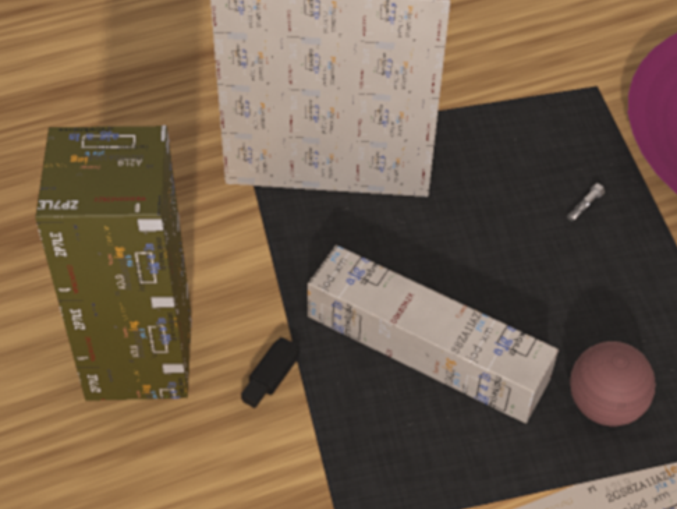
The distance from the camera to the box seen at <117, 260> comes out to 74 centimeters.
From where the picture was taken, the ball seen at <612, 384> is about 82 centimeters away.
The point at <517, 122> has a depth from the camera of 103 centimeters.
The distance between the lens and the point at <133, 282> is 76 centimeters.
